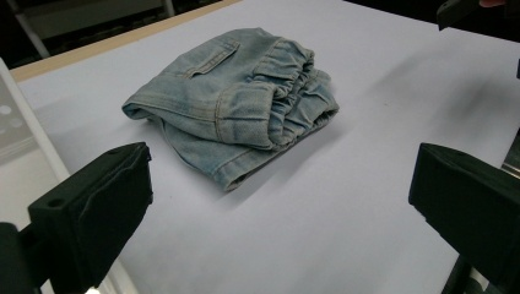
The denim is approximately 160 millimetres in width.
